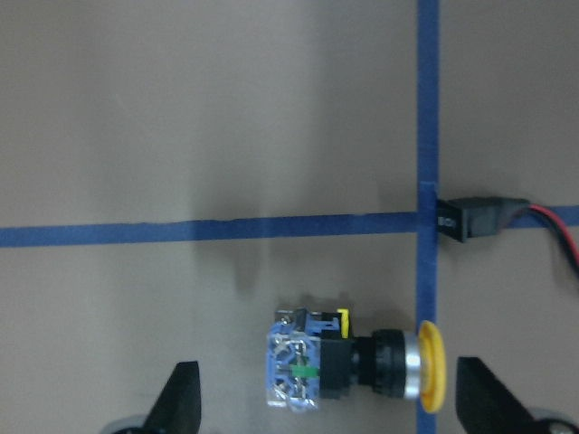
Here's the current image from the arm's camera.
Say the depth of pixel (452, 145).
194 millimeters
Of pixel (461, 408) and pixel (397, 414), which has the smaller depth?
pixel (461, 408)
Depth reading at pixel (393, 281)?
204 millimeters
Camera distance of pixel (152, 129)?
197 millimeters
